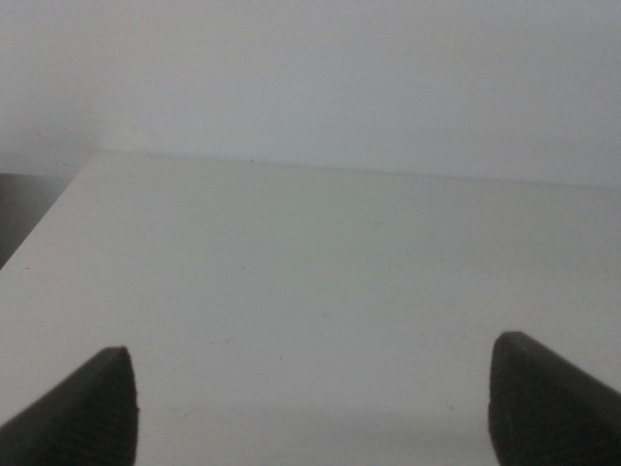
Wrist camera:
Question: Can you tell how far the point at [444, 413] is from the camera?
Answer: about 35.0 centimetres

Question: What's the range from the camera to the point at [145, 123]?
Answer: about 60.9 centimetres

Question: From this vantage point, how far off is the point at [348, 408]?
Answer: about 34.6 centimetres

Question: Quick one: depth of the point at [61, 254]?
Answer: about 45.3 centimetres

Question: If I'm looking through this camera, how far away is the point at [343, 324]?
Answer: about 41.1 centimetres

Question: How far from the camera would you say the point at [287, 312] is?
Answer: about 41.6 centimetres

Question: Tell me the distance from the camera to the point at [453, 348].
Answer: about 39.8 centimetres

